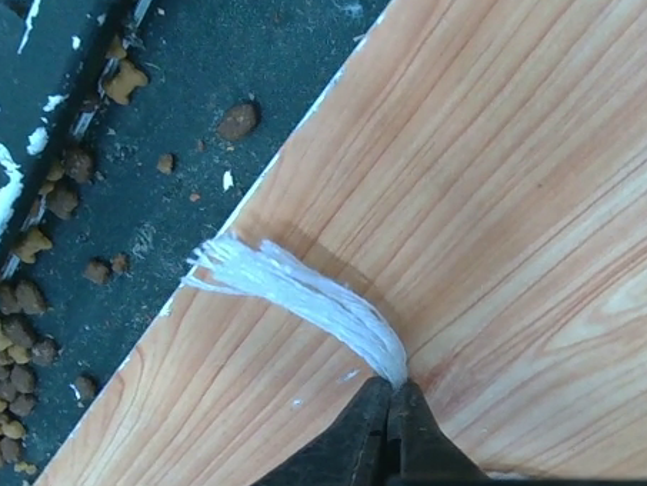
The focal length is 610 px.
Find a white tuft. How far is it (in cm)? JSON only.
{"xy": [263, 273], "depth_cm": 13.2}
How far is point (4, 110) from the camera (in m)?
0.117
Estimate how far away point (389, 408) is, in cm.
12.4
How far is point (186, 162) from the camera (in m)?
0.142
